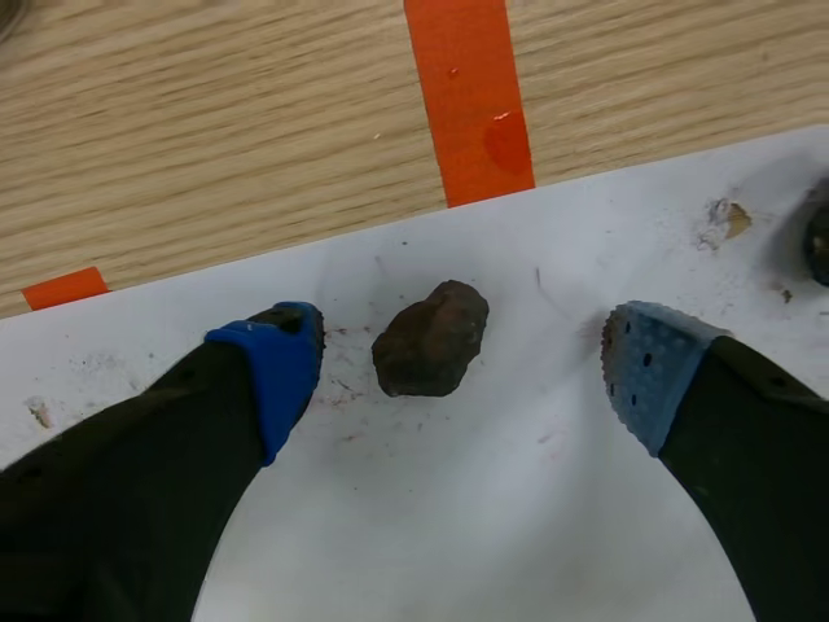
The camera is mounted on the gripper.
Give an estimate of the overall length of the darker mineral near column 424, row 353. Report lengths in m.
0.030 m
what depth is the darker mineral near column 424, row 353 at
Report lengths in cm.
10.6 cm
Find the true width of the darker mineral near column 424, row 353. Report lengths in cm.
2.0 cm
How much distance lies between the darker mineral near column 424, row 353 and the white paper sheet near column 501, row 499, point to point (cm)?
5.6 cm
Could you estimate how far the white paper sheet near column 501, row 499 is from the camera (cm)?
13.7 cm
